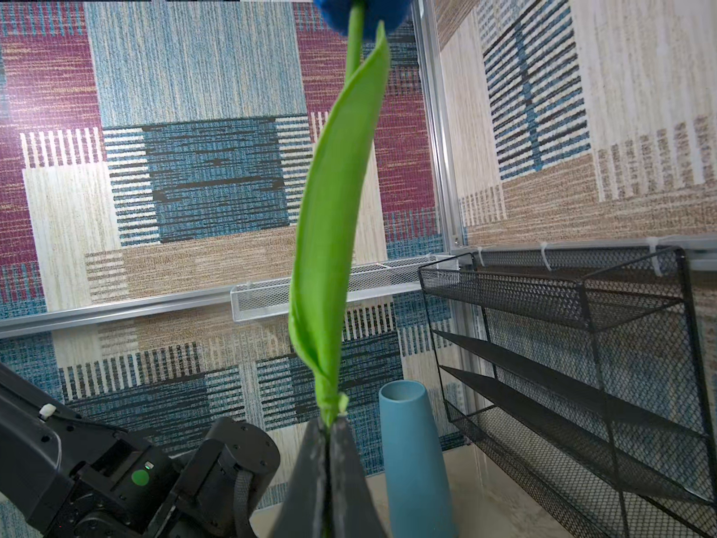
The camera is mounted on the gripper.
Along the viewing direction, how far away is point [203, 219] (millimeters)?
Approx. 577 millimetres
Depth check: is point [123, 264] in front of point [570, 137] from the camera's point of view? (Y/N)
N
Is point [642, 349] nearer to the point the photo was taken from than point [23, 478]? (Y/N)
N
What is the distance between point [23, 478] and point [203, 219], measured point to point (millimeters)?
Approx. 446 millimetres
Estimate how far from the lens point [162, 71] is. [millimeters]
Approx. 544 millimetres
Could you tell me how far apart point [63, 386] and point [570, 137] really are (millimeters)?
Approx. 927 millimetres
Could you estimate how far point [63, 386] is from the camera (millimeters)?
Approx. 514 millimetres
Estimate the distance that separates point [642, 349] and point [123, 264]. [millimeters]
Approx. 821 millimetres
